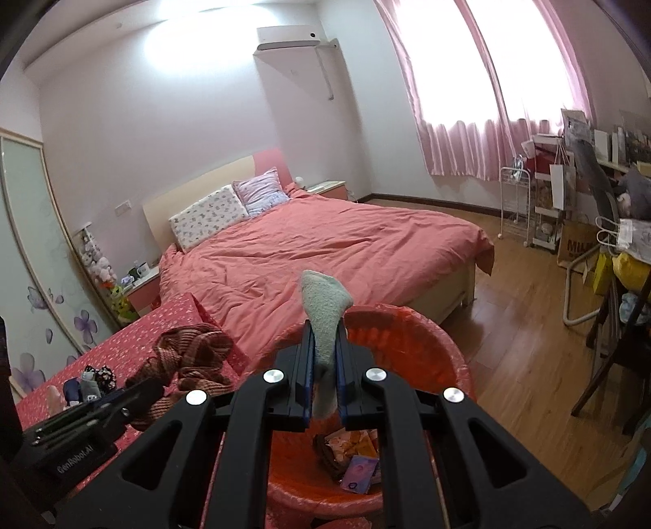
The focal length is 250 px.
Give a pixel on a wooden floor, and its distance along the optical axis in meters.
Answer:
[529, 346], 0.799 meters

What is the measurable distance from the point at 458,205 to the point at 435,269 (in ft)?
5.768

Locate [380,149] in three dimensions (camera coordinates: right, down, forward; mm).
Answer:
(633, -1348, 2643)

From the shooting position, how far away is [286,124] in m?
2.316

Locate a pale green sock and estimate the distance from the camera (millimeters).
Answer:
[326, 309], 113 millimeters

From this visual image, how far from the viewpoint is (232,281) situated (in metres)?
1.124

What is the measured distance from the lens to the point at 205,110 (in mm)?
1843

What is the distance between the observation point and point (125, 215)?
1.699 m

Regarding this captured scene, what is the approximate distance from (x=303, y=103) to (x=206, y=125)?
3.561ft

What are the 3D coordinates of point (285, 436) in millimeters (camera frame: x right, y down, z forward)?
(-59, 249, 301)

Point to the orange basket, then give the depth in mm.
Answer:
(411, 330), 288 mm

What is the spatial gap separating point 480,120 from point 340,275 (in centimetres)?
180.1

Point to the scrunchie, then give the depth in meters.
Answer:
(187, 358), 0.137 meters

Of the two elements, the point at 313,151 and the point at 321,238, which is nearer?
the point at 321,238

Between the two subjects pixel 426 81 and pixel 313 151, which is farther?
pixel 313 151

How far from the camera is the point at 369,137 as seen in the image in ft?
8.796

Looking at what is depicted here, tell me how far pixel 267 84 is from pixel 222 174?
1098 mm

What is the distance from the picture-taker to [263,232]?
1.661m

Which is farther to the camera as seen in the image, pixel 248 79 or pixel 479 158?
pixel 248 79

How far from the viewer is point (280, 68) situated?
2069 millimetres

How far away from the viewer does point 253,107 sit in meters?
2.085
